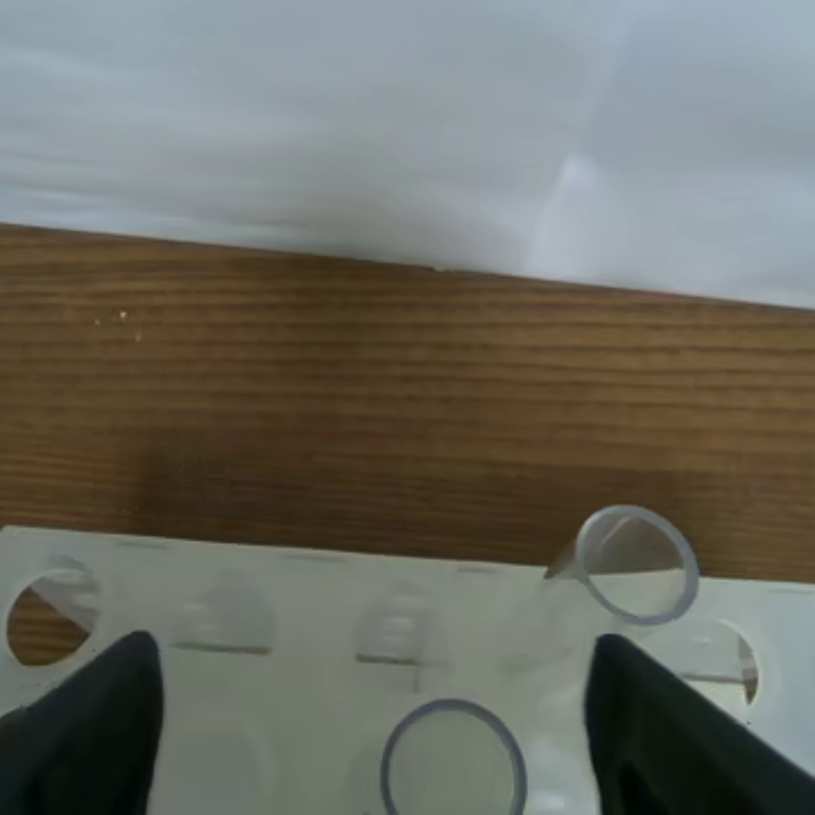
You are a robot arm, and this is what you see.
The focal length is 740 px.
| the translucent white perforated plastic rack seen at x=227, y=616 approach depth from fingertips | 29 mm |
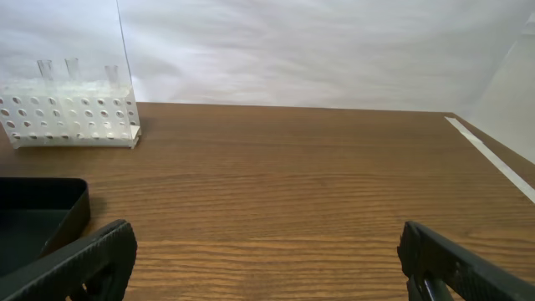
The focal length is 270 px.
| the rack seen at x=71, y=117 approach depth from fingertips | 285 mm |
